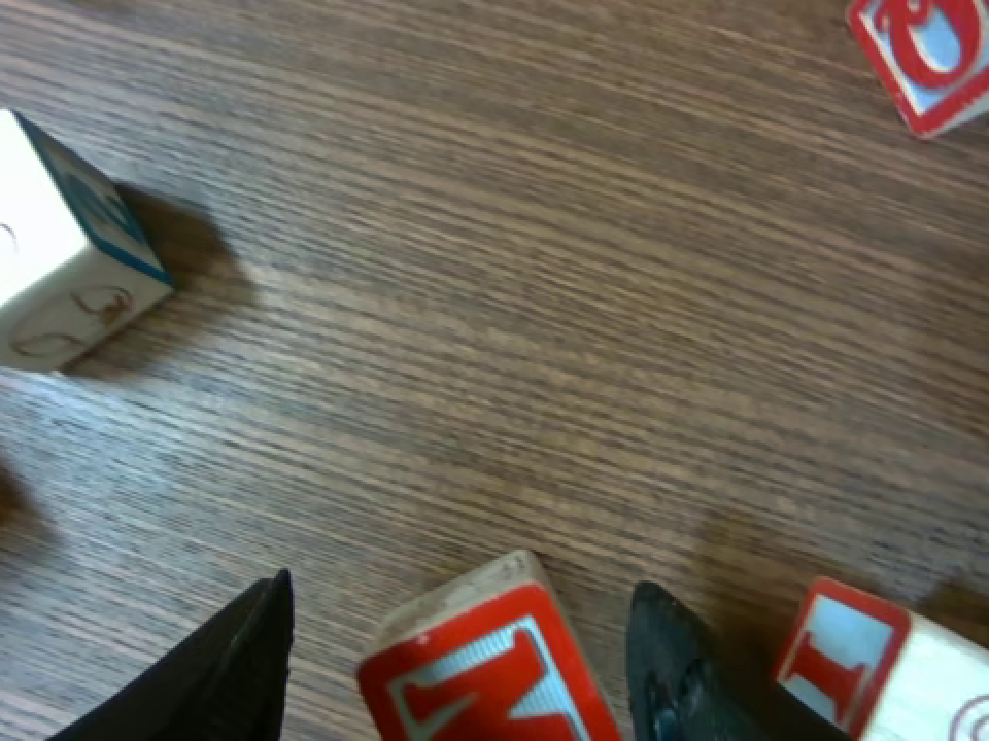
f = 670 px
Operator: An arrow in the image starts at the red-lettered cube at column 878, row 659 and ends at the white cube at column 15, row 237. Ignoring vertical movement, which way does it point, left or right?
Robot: left
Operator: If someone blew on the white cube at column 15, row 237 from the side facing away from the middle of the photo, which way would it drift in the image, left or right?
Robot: right
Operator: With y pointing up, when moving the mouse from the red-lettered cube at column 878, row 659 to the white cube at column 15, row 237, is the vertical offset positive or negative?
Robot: positive
